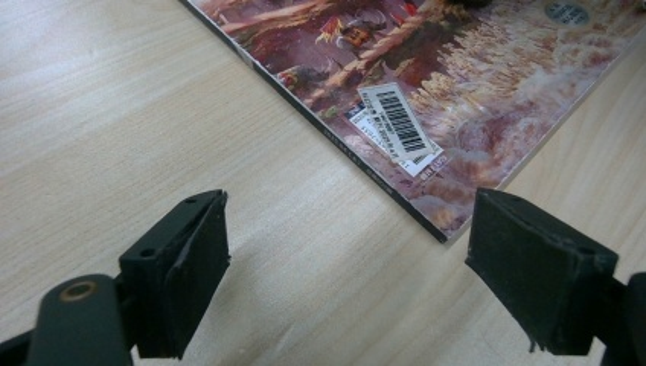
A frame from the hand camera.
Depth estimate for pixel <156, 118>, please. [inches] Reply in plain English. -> Judging by eye, pixel <156, 118> is 5.5 inches from the camera.
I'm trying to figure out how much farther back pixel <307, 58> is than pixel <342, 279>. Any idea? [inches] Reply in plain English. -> Behind pixel <342, 279>, at a greater camera distance, sits pixel <307, 58>, by 1.6 inches.
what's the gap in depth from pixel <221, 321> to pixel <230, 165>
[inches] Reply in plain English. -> Compared with pixel <221, 321>, pixel <230, 165> is farther from the lens by 1.1 inches.
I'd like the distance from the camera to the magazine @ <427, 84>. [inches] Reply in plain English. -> From the viewpoint of this photo, the magazine @ <427, 84> is 6.0 inches away.
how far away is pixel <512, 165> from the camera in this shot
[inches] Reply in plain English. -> Judging by eye, pixel <512, 165> is 5.3 inches from the camera.
